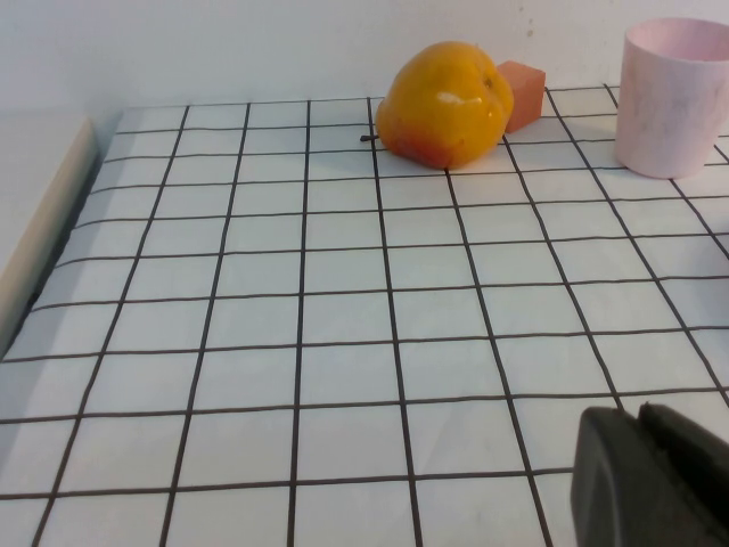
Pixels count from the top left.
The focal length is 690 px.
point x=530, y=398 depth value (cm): 32.5
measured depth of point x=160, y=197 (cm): 46.7
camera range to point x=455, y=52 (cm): 44.4
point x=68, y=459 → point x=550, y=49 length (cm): 46.7
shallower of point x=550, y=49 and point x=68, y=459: point x=68, y=459
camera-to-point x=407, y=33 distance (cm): 54.9
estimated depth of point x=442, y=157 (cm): 47.2
